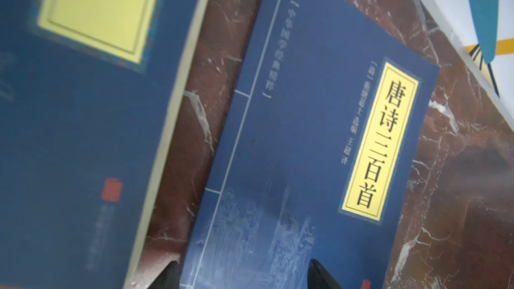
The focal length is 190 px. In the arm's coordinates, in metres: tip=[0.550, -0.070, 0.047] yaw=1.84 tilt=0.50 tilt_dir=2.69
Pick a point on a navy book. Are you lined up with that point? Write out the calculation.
Navy book: pixel (304, 193)
Where the gripper would land: (236, 254)
Gap right in the picture ≈ 0.042 m
Gap up in the picture ≈ 0.030 m
Picture right, in the arm's axes = (cos(yaw), sin(yaw)) = (cos(1.84), sin(1.84)) = (-0.266, 0.964)
Picture up, in the arm's axes = (-sin(yaw), cos(yaw)) = (-0.964, -0.266)
Move = gap right × picture right + gap up × picture up = 0.042 × (-0.266, 0.964) + 0.030 × (-0.964, -0.266) = (-0.040, 0.033) m
New position = tip + move = (0.550, -0.070) + (-0.040, 0.033) = (0.510, -0.037) m
Length of the move = √((-0.040)² + 0.033²) = 0.052 m
Lined up (within 0.02 m)? 0.052 ≥ 0.02, so no
